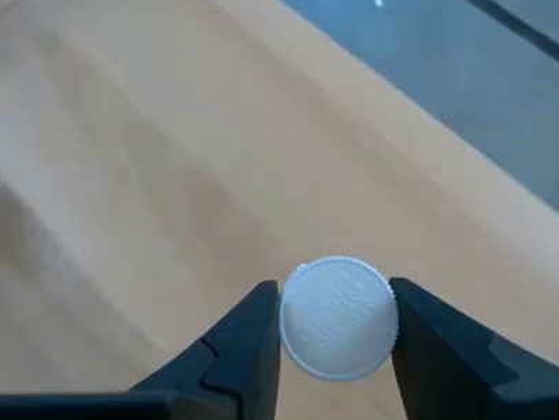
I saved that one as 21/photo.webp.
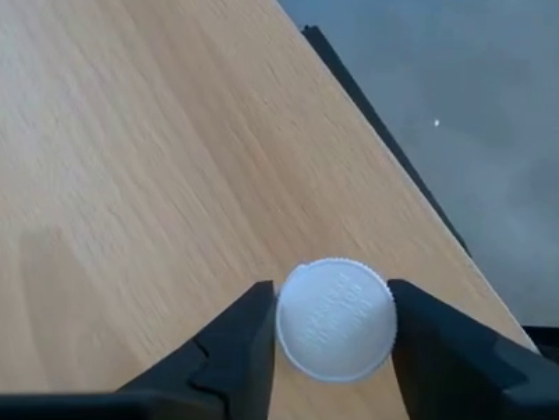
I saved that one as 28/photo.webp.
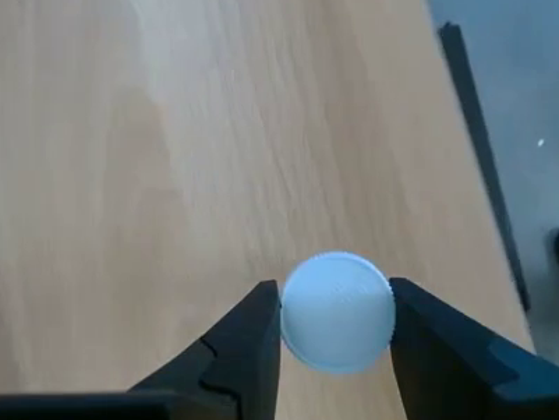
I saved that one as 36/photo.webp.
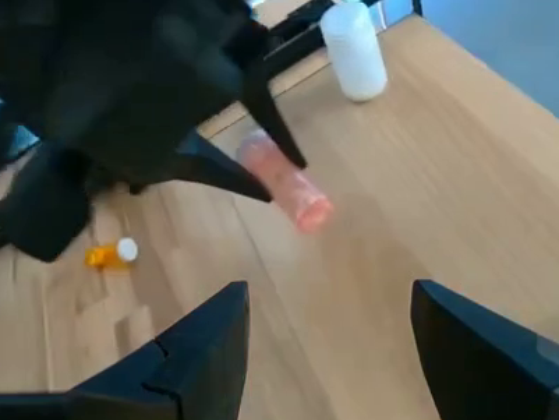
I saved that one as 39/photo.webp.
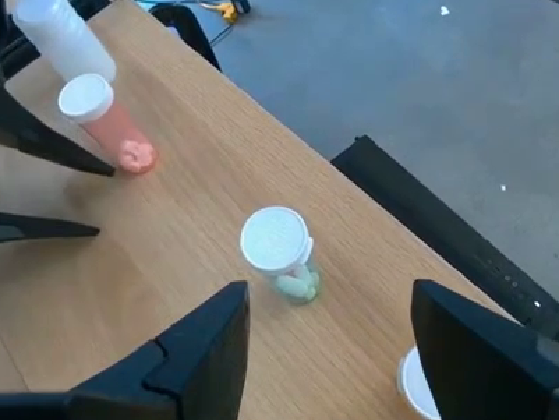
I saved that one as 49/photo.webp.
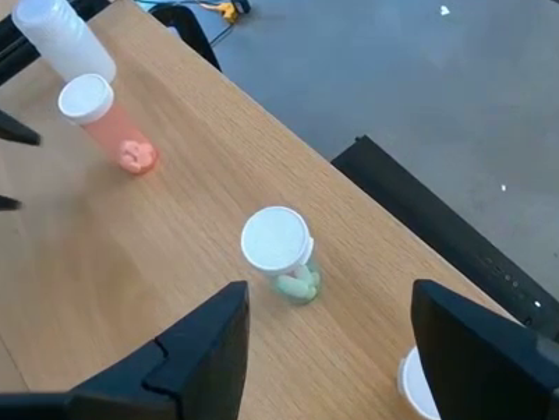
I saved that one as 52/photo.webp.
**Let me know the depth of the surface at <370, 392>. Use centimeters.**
19.9

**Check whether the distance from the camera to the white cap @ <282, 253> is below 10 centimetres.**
No.

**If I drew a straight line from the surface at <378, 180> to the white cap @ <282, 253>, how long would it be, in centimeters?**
67.1

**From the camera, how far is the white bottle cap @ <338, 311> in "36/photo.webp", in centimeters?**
9.9

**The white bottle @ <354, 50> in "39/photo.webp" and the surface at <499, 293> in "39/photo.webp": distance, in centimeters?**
17.4

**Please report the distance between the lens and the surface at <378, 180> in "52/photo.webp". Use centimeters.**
81.4

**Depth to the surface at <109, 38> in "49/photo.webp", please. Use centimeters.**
33.3

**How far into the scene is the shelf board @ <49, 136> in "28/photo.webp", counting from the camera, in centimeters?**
16.7

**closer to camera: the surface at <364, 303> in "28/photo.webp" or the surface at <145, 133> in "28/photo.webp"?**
surface at <364, 303> in "28/photo.webp"

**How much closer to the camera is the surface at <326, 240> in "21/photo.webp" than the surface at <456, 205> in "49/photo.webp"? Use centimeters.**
101.0

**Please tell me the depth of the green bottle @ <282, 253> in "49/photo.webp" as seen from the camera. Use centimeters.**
17.1

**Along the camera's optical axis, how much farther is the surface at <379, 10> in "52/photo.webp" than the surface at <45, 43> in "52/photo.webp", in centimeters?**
132.4

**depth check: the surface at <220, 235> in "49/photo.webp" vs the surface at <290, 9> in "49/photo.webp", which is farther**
surface at <290, 9> in "49/photo.webp"

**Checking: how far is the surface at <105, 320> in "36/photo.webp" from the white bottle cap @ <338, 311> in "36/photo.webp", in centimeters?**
11.4

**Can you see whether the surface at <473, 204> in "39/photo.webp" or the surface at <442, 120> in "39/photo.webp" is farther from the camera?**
surface at <442, 120> in "39/photo.webp"

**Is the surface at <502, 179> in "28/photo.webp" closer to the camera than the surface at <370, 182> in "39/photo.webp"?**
No.

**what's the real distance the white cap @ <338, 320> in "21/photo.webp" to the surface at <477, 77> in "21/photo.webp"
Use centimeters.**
149.6

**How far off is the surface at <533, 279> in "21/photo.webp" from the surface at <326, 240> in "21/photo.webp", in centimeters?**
10.6

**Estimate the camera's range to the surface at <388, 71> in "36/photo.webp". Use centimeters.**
18.0

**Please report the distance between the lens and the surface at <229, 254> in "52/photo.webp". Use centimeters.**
24.1

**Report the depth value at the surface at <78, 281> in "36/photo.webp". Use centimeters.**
17.8

